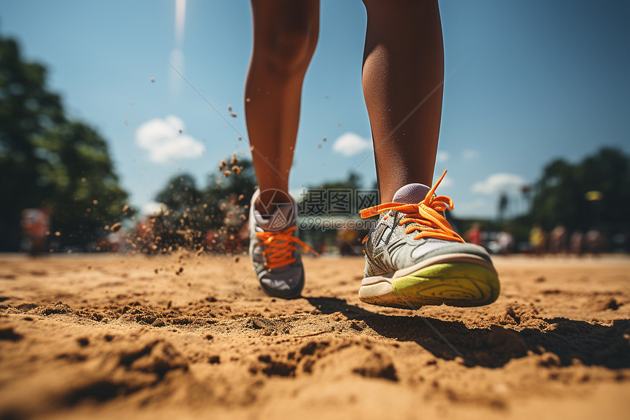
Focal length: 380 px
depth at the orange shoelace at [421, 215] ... 43 cm.
